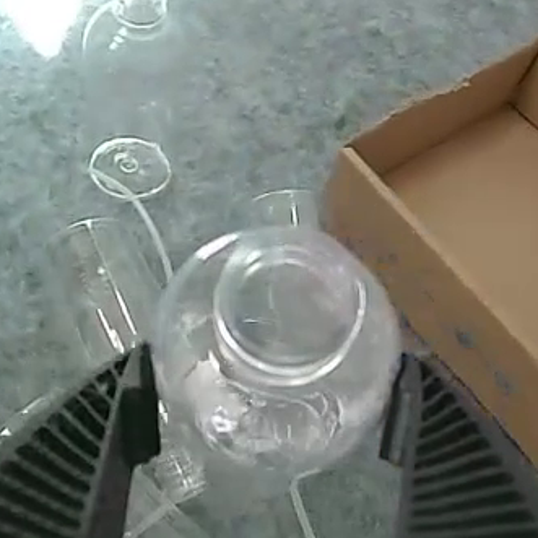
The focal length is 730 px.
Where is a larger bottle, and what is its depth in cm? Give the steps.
Pixel: (277, 329)
Endpoints: (170, 407), (383, 292)
Span in pixels = √((383 - 170)² + (407 - 292)²) = 242 px
Actual span ≈ 4.3 cm
Depth = focal length · actual span / span in pixels = 730 · 4.3 / 242 = 13.0 cm
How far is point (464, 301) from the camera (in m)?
0.299
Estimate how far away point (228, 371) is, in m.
0.121
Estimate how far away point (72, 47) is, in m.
0.402
